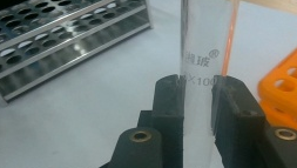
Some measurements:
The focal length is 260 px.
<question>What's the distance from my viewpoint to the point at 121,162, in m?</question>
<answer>about 0.063m</answer>
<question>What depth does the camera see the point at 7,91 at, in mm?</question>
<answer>about 337mm</answer>
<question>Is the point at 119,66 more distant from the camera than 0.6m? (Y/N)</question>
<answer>N</answer>
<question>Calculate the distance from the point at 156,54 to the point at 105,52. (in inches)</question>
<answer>about 3.2in</answer>
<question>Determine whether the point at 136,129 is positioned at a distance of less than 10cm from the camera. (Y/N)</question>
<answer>Y</answer>
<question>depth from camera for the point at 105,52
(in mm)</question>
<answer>about 396mm</answer>
